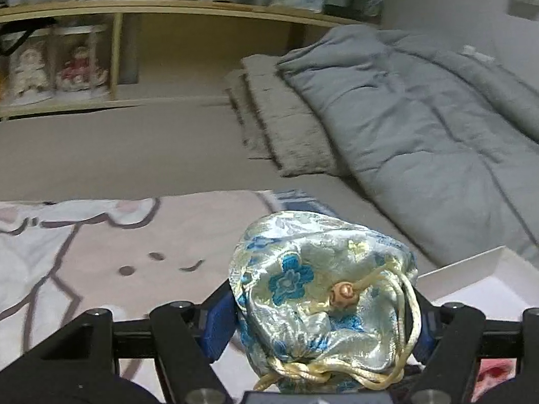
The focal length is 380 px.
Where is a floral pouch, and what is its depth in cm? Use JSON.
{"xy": [324, 296], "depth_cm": 12.7}
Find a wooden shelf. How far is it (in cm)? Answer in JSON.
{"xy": [124, 9], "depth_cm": 81.2}
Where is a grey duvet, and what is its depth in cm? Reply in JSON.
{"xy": [447, 132], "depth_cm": 72.6}
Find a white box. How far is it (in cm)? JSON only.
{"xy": [499, 260], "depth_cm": 49.1}
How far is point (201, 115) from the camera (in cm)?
97.6
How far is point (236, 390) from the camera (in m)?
0.309
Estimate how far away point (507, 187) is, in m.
0.560
